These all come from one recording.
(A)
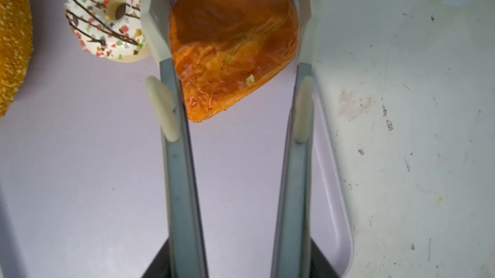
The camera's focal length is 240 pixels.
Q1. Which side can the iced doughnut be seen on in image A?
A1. left

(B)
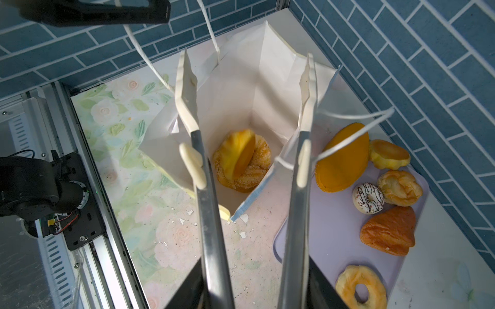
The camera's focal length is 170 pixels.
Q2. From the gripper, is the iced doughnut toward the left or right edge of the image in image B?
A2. right

